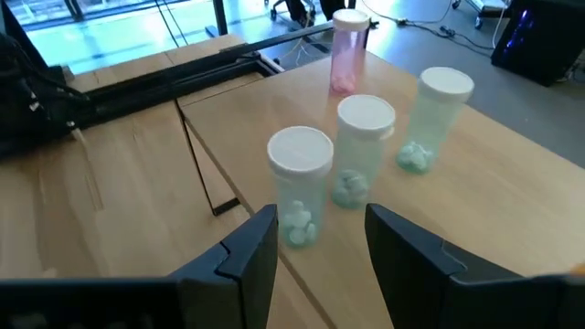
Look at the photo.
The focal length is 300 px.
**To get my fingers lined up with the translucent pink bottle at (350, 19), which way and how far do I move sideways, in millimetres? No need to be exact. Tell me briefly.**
From here, 26 mm right.

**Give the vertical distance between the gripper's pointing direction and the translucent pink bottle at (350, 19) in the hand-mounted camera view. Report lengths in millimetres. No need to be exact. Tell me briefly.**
A correction of 78 mm up.

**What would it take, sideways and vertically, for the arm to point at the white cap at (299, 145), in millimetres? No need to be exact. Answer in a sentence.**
Move the gripper 10 mm left and 21 mm up.

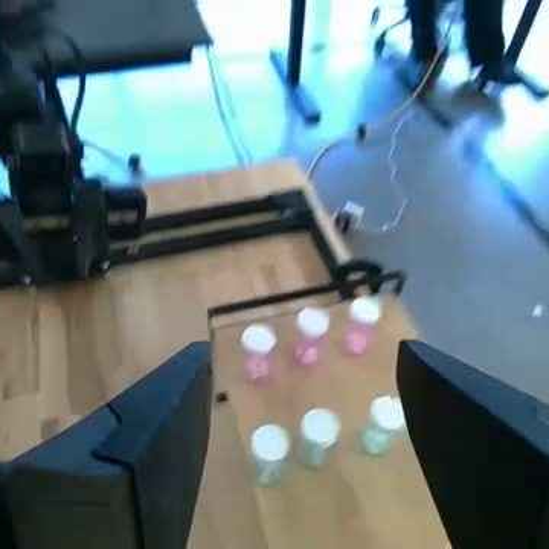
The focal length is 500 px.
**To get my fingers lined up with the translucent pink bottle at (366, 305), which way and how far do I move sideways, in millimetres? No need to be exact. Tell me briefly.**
From here, 78 mm right.

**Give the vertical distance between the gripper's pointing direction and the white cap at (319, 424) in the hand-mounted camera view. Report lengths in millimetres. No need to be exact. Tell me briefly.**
A correction of 176 mm down.

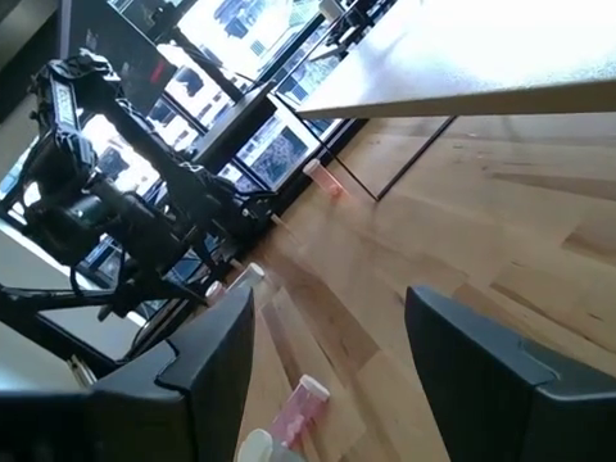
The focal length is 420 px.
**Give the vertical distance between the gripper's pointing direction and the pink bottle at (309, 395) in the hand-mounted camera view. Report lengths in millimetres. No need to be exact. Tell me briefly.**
A correction of 188 mm down.

